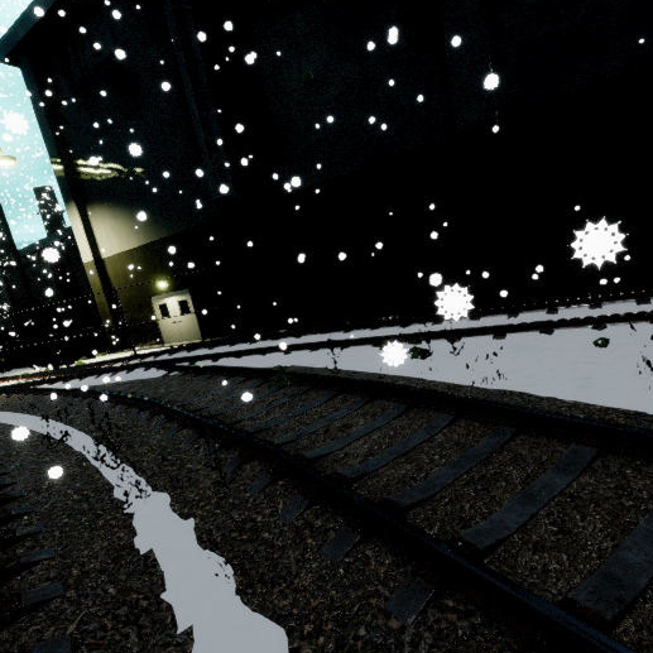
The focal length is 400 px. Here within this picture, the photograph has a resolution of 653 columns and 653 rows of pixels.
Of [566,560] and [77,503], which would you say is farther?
[77,503]

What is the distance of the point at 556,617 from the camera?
6.02 feet

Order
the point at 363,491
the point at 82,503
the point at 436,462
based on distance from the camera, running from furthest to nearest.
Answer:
the point at 82,503, the point at 436,462, the point at 363,491

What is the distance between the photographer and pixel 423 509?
3240mm

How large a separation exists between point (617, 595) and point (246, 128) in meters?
16.6

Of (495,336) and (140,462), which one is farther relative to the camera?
(495,336)

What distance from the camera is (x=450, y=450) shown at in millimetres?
4111

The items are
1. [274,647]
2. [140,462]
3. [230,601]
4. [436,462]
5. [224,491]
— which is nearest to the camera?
[274,647]

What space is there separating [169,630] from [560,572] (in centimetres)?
259

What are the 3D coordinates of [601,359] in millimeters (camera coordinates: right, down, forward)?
(4177, 513, 6026)

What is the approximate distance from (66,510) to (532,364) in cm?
680

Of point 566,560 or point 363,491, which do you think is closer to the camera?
point 566,560

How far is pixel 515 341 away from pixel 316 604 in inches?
256

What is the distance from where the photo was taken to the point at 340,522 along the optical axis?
129 inches

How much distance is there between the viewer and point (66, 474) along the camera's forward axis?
5.91 metres

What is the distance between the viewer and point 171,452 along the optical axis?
5.79 m

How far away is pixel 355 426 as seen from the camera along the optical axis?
5246 millimetres

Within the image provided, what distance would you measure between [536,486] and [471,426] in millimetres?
1331

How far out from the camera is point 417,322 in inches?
441

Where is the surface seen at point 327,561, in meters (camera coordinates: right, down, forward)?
(0.01, 1.75, 2.91)

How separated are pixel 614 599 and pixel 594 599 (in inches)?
4.2

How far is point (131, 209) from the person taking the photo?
1988cm

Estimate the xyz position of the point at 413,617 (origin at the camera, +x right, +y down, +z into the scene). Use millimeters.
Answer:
(512, 1703, 2265)
